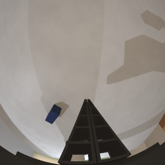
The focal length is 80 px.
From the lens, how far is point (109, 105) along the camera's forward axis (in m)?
0.186

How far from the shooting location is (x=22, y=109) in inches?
7.79

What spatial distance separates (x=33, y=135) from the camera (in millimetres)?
272

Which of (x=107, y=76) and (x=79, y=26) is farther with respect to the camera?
(x=107, y=76)

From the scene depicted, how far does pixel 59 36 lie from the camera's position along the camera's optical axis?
123mm

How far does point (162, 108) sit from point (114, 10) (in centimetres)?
41.5

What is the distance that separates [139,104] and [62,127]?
246mm

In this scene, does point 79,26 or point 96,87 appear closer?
point 79,26

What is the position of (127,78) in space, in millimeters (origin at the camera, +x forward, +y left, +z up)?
(157, -98, 9)

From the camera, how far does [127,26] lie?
0.369ft

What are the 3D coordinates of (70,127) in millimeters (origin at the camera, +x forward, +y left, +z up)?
(221, 36, -142)

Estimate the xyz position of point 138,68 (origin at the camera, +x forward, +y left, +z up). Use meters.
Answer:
(0.148, -0.126, 0.030)

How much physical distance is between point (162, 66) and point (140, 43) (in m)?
0.113

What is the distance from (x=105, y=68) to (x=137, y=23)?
12.8 centimetres

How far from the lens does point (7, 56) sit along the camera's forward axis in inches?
5.14

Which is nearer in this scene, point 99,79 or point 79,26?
point 79,26

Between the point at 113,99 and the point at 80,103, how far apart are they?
7.9 centimetres

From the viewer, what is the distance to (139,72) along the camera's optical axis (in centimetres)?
15.1

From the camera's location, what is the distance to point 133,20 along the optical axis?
105mm

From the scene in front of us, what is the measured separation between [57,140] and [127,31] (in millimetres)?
433

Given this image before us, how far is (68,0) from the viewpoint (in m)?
0.092
